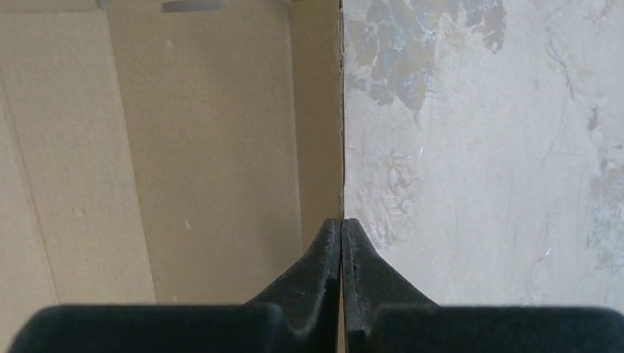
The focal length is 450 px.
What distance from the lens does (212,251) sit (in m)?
0.232

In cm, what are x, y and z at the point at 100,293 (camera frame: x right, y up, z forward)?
(-10.8, -6.0, 23.4)

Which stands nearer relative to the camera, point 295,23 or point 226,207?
point 295,23

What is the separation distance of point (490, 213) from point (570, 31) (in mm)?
168

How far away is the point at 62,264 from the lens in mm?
226

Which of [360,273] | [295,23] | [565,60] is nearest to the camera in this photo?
[360,273]

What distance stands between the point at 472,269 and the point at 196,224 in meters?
0.259

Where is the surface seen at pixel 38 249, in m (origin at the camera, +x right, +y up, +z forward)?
(-0.133, -0.036, 0.224)

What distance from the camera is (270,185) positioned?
0.223 metres

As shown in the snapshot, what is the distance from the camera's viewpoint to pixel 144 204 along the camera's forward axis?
22.1 cm

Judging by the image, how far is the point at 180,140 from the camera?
215 millimetres

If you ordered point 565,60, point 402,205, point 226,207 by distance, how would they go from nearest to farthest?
1. point 226,207
2. point 402,205
3. point 565,60

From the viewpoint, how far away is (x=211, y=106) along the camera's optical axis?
0.212 metres

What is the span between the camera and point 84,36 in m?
0.199

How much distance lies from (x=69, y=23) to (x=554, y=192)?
1.311 feet

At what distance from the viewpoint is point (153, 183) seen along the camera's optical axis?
21.9cm

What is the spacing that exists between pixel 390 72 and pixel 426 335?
0.279 meters

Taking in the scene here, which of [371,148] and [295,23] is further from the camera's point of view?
[371,148]

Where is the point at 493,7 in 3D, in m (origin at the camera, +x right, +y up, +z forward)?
(0.134, 0.124, 0.317)

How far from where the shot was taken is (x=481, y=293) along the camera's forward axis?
0.396 meters

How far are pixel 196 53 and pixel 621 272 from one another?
53.9 centimetres

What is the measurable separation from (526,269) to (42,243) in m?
0.394
